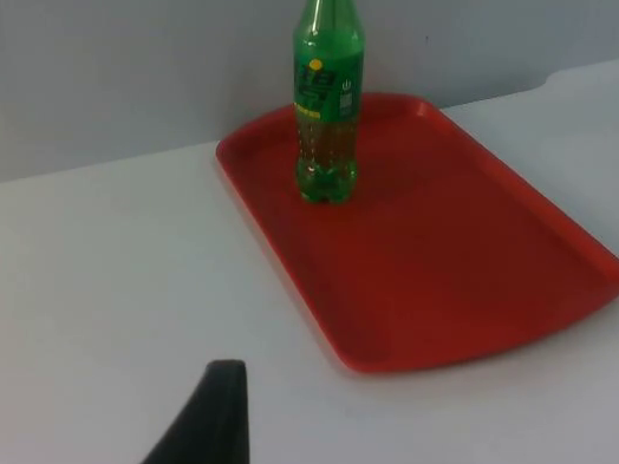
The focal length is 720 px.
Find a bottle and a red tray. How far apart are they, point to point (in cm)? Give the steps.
Bottle: at (328, 37), depth ≈ 57.9 cm
Red tray: at (447, 262), depth ≈ 61.4 cm
Gap in the image plane ≈ 21.0 cm
Depth gap = 61.4 − 57.9 = 3.5 cm
Total distance = √(gap in the image plane² + depth gap²) = √(21.0² + 3.5²) = 21.3 cm
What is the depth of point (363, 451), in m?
0.47
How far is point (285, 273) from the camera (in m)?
0.61
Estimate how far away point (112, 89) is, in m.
0.70
